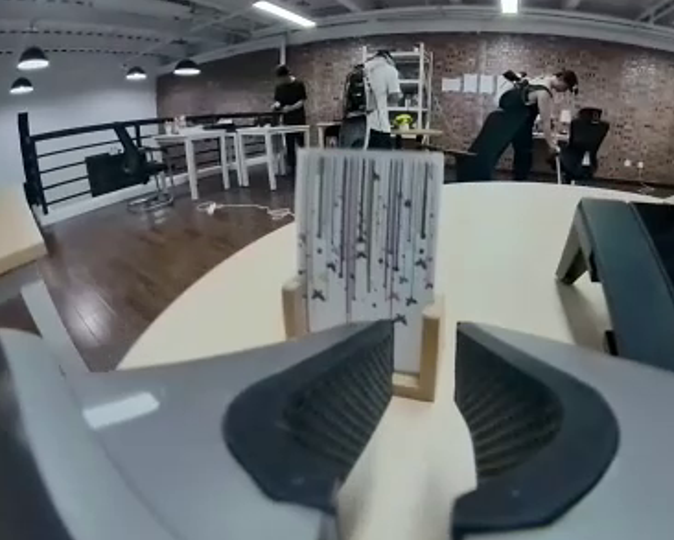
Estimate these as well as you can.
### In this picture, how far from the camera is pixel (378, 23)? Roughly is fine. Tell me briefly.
About 3.4m.

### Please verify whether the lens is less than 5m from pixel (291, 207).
yep

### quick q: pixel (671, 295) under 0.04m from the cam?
nope

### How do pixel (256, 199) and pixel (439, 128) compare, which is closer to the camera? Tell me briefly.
Pixel (256, 199), it seems.

